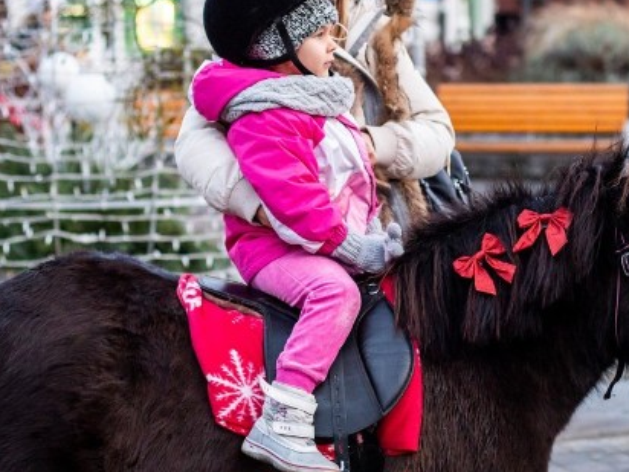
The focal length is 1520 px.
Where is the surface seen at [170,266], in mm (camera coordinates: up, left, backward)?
(-157, 748, -8018)

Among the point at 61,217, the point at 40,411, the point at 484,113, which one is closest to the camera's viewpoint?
the point at 40,411

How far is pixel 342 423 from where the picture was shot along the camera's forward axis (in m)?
3.37

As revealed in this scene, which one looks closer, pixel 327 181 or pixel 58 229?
pixel 327 181

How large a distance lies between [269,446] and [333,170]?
70 centimetres

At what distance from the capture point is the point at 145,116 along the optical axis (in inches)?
335

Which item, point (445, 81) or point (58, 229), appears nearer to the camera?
point (58, 229)

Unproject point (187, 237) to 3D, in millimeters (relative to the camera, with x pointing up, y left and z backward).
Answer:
(-6, 639, -7735)

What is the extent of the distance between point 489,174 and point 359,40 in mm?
12565

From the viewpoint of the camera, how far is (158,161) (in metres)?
7.98

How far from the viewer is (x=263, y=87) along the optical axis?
346 cm

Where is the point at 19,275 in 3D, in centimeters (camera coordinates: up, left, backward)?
(-9, 69, -361)

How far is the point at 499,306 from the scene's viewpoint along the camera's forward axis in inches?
134

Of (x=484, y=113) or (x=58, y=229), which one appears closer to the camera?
(x=58, y=229)

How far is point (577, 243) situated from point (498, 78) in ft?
54.2

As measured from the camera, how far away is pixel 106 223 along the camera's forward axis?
804 centimetres

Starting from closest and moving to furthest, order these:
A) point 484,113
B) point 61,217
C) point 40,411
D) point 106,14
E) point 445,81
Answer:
1. point 40,411
2. point 61,217
3. point 106,14
4. point 484,113
5. point 445,81

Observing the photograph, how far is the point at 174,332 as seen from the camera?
11.3 ft

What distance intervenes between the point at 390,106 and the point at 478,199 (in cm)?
88

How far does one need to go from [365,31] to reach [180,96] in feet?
14.1

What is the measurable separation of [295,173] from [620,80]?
53.5ft

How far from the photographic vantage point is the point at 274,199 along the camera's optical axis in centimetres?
340

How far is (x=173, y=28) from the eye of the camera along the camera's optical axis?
837cm
